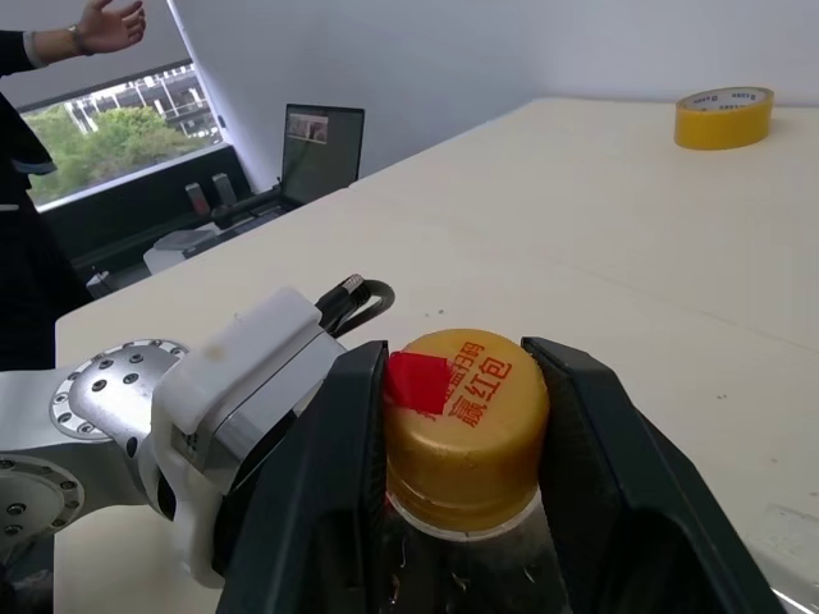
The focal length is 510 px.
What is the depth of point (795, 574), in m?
0.187
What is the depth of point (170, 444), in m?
0.126
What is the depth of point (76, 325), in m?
0.536
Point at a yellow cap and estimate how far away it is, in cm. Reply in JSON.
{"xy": [462, 466], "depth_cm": 7.6}
